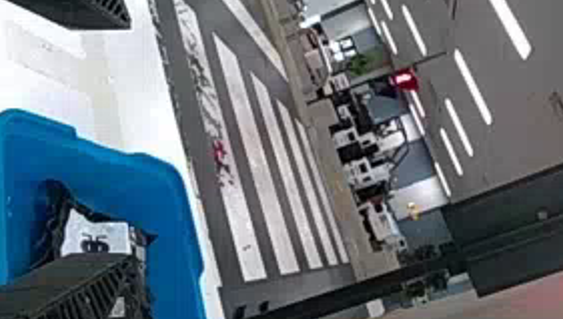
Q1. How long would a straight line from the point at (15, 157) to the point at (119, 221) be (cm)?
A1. ~12.4 cm

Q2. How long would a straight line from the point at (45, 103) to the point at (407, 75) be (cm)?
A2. ~702.4 cm

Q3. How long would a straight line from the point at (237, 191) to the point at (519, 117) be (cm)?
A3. ~379.2 cm

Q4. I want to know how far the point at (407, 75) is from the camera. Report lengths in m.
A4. The point at (407, 75) sits about 6.951 m away.

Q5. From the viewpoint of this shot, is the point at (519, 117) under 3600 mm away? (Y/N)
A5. N

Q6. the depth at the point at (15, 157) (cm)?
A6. It's 32.4 cm away.

